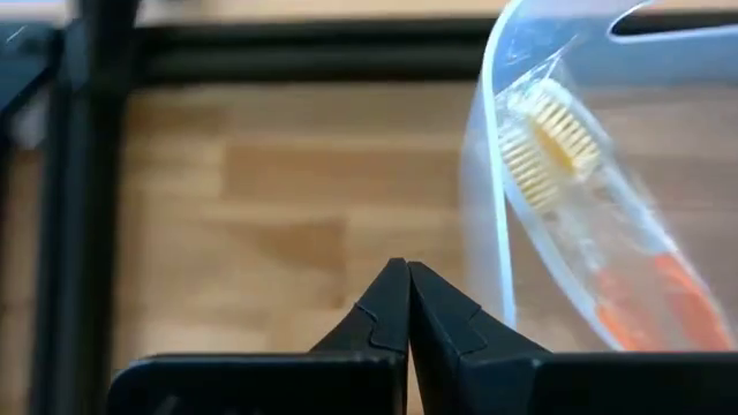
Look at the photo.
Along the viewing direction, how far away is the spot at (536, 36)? Approx. 13.7 cm
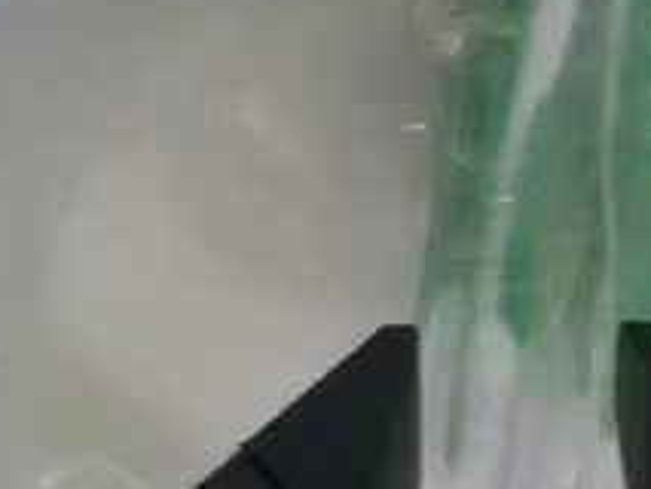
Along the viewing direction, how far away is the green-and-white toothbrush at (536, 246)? Approx. 14.2 cm
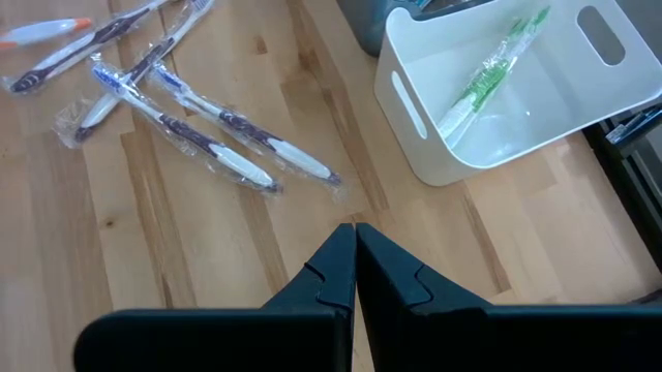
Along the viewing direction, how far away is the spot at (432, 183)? Approx. 29.1 cm
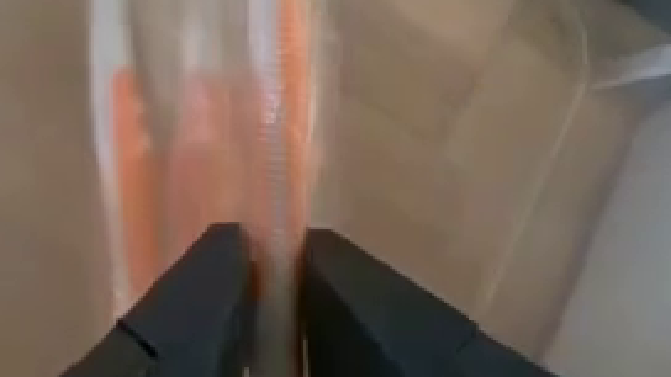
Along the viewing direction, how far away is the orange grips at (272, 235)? Approx. 10.6 cm
